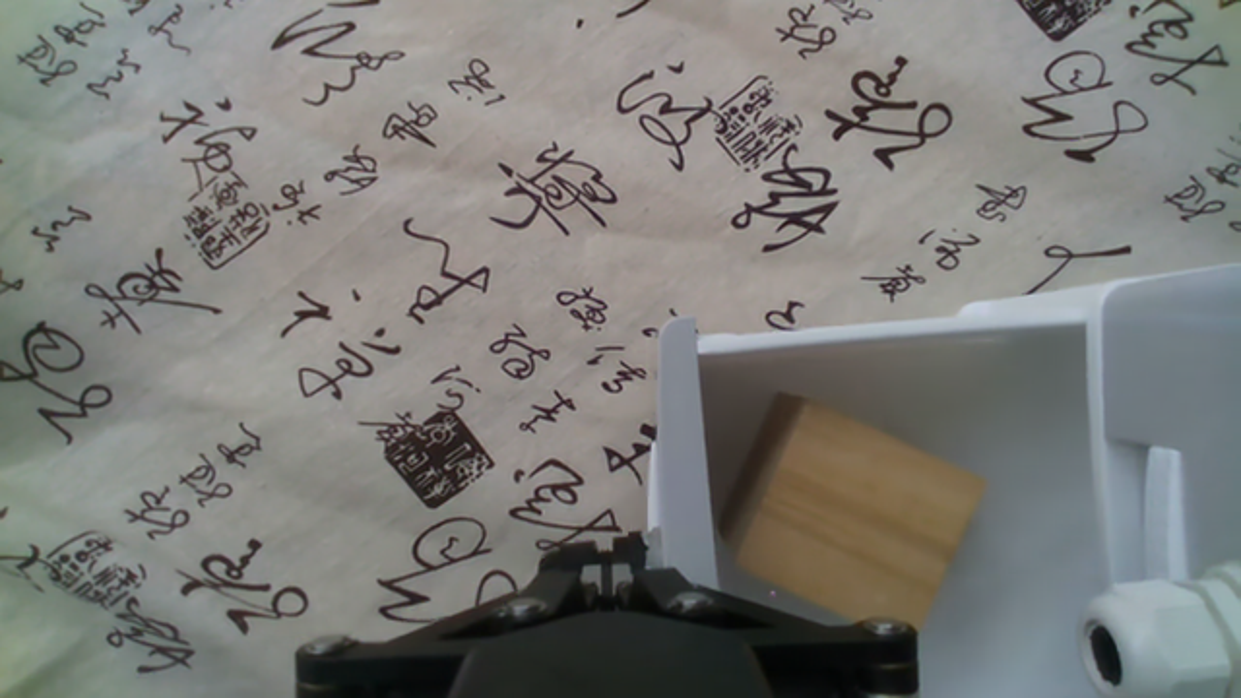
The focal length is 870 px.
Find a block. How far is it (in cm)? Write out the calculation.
Position in the image: (850, 507)
Endpoints: (743, 469), (948, 563)
Size in pixels = sqrt((948 - 743)^2 + (563 - 469)^2) = 226 px
Physical size: about 6.7 cm
Depth = focal length * physical size / size in pixels = 870 * 6.7 / 226 = 25.8 cm
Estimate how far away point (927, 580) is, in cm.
26.5
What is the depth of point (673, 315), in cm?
33.6
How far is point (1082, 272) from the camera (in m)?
0.343
